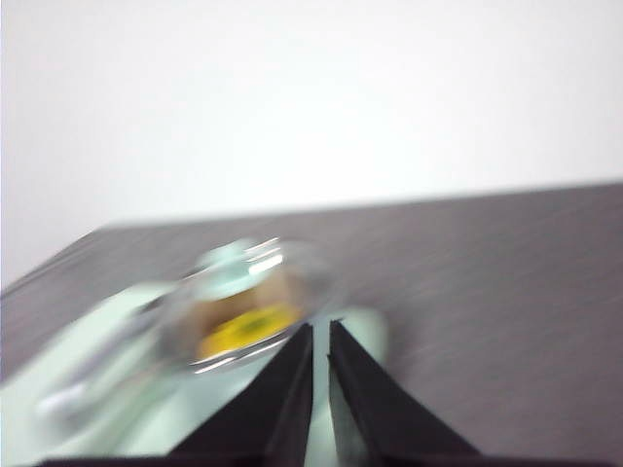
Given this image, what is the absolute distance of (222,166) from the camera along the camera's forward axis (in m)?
0.896

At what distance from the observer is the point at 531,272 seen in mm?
534

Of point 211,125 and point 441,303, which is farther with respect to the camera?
point 211,125

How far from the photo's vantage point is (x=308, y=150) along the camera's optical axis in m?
0.812

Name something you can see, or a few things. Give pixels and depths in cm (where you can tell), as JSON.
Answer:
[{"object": "pumpkin", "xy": [238, 326], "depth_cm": 39.6}, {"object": "lid", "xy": [244, 297]}]

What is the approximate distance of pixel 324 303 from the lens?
0.339 m

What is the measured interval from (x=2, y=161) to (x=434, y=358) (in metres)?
1.158

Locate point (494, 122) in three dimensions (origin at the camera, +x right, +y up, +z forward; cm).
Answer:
(26.8, 16.9, 67.8)

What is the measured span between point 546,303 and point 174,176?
0.756 metres

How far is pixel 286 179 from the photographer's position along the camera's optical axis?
0.860 meters

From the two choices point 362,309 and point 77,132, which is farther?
point 77,132

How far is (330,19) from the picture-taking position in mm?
684

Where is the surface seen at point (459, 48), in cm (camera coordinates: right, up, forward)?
(20.4, 26.8, 64.1)

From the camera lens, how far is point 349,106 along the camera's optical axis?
29.25 inches

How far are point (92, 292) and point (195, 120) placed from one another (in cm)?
37.1

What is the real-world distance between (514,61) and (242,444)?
686 mm

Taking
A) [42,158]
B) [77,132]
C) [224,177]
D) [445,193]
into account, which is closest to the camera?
[445,193]

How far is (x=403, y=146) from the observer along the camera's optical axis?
0.746 meters
